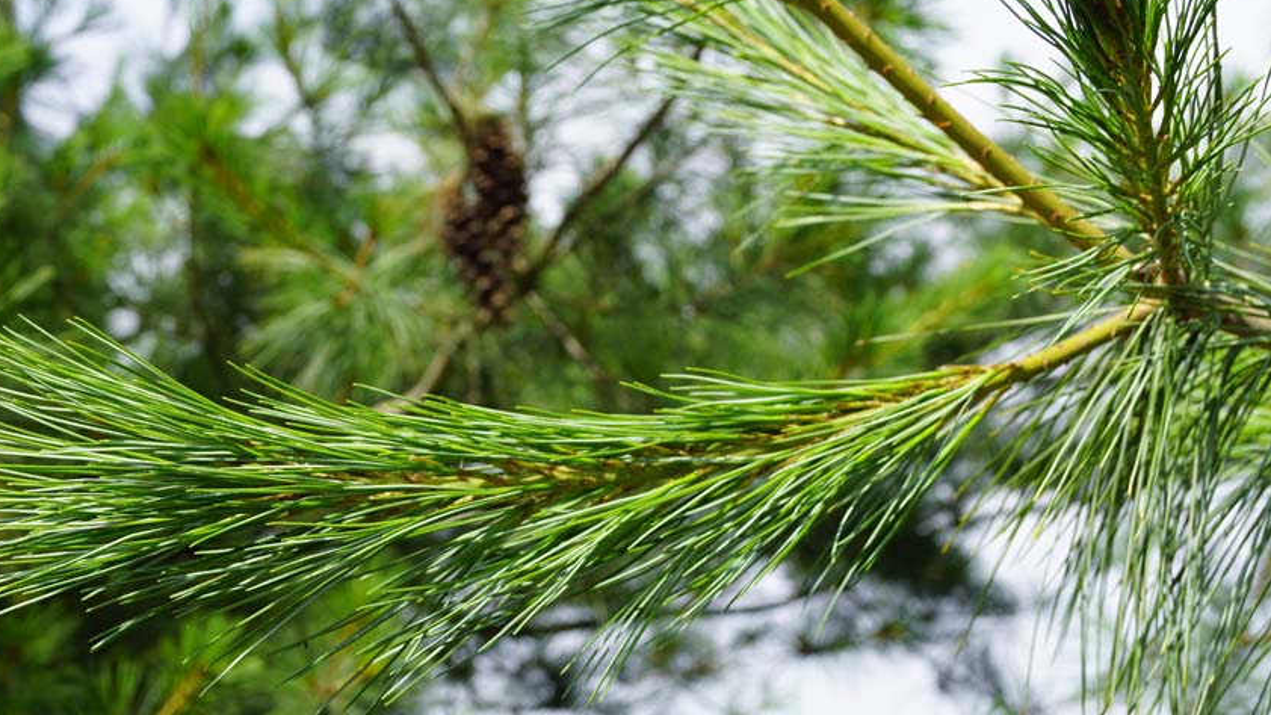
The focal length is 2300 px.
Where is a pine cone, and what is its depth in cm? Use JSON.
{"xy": [488, 215], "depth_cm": 125.2}
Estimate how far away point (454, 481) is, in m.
0.674
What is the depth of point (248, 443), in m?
0.665
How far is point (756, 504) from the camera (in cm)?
67.7
